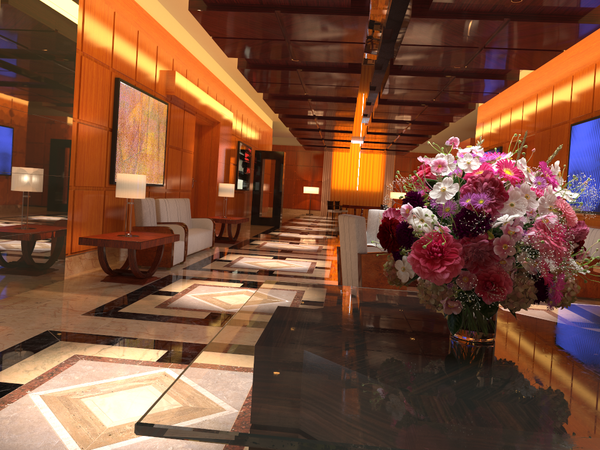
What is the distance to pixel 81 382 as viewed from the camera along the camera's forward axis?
9.89 ft

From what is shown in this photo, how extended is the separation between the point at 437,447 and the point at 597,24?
6330 millimetres

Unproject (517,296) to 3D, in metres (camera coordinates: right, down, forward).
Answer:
(0.62, 0.26, 1.47)

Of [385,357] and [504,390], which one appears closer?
[504,390]

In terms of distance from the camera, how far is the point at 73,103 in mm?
5933

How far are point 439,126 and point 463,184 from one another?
13.7 m

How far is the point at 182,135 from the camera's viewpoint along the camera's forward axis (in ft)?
33.1

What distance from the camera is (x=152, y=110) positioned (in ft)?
27.3

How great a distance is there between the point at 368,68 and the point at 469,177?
11.1m

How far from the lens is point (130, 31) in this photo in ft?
24.5

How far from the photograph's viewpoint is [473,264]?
4.76 feet

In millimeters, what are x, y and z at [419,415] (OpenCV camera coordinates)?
(241, 426, 1046)

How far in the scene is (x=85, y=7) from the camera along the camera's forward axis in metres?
6.17

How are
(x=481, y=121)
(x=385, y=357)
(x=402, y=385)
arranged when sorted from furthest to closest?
(x=481, y=121), (x=385, y=357), (x=402, y=385)

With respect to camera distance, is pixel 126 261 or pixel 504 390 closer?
pixel 504 390

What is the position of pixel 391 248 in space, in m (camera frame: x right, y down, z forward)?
(0.29, 0.14, 1.65)

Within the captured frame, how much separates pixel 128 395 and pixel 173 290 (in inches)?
117

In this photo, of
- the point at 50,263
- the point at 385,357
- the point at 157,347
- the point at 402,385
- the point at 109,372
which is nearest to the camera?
the point at 402,385

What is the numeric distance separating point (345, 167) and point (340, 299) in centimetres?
2657

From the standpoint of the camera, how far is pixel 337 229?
17.8 meters

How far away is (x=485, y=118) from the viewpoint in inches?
561

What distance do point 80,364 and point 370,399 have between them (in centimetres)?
275

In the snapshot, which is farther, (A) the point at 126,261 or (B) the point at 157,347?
(A) the point at 126,261
